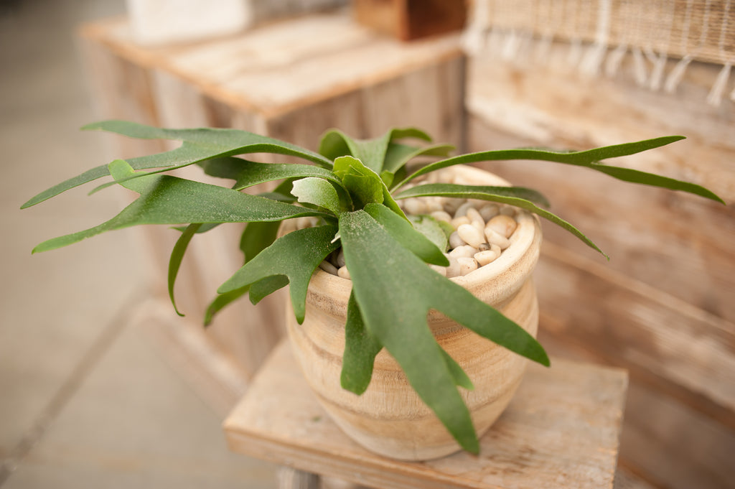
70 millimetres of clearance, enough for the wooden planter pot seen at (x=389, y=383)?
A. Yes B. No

B

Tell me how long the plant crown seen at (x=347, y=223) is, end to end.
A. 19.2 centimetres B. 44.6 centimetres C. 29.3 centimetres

B

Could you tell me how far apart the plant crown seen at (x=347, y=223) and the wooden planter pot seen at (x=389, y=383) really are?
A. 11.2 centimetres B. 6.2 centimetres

A

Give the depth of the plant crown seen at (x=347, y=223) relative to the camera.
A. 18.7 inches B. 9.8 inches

A

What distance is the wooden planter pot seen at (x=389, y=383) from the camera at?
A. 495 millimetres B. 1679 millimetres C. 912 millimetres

A

